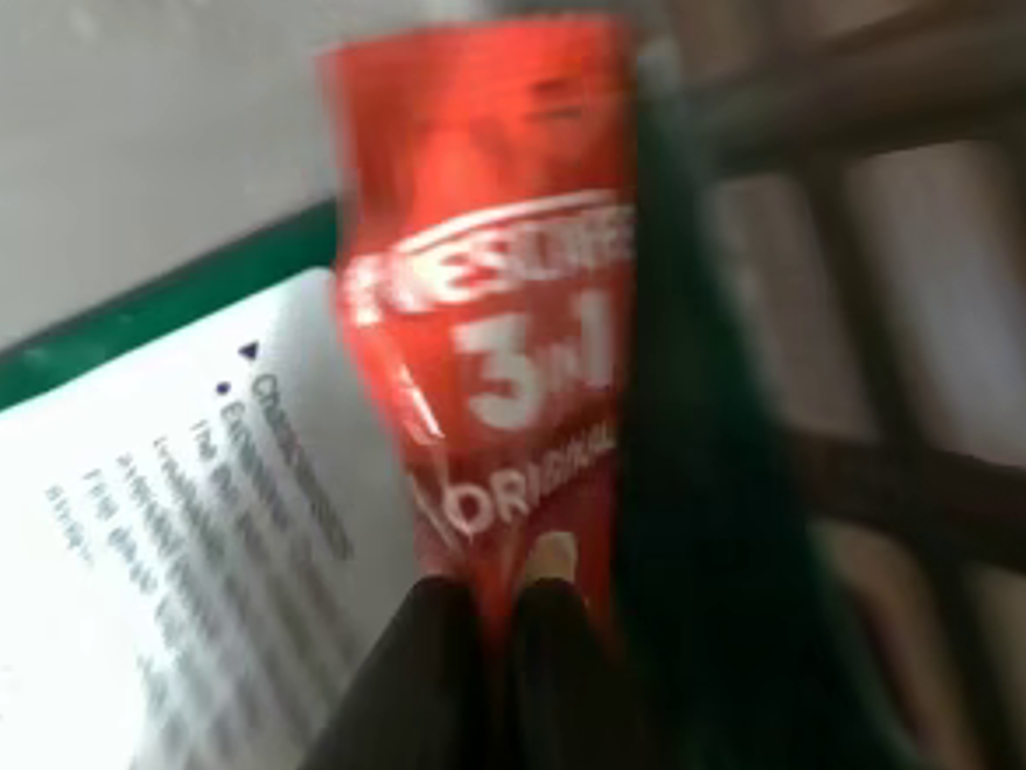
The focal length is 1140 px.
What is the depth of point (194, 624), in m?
0.111
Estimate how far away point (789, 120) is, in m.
0.102
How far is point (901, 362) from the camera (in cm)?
9.9
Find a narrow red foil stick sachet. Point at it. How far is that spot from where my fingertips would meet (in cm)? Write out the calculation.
Where the fingertips would meet: pixel (466, 641), depth ≈ 9.5 cm
Narrow red foil stick sachet: pixel (481, 103), depth ≈ 9.3 cm
Ahead = object depth − fingertip depth = 9.3 − 9.5 = -0.2 cm
Right of the fingertips ≈ 0.1 cm
Down from the fingertips ≈ -4.5 cm
Straight-line distance = √(ahead² + right² + down²) = √((-0.2)² + 0.1² + (-4.5)²) = 4.5 cm
